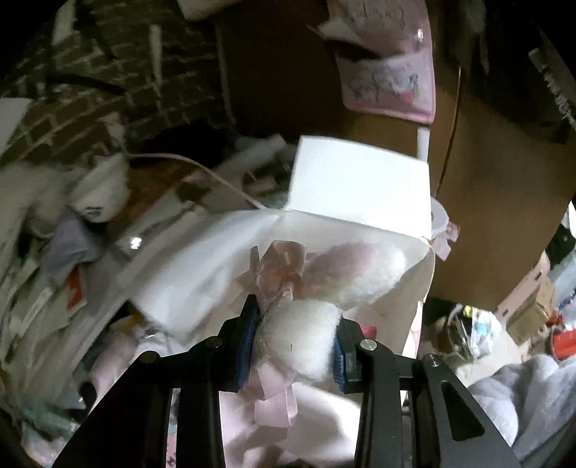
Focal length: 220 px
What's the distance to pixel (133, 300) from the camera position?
7.2 inches

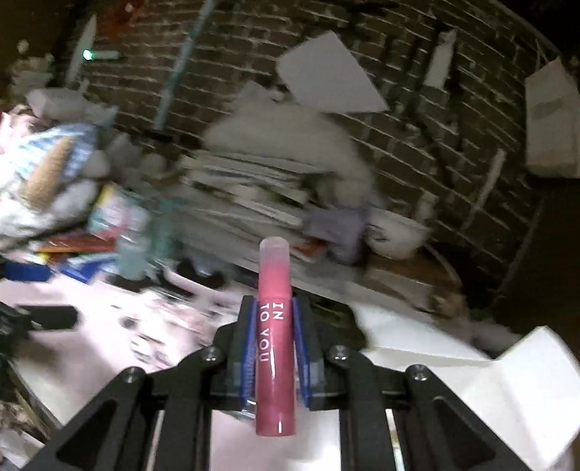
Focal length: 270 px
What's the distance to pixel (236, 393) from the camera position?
2.4 inches

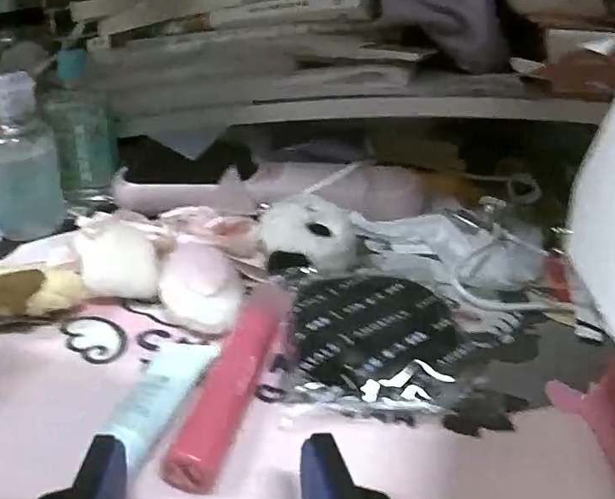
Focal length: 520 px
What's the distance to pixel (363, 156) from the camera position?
13.2 inches

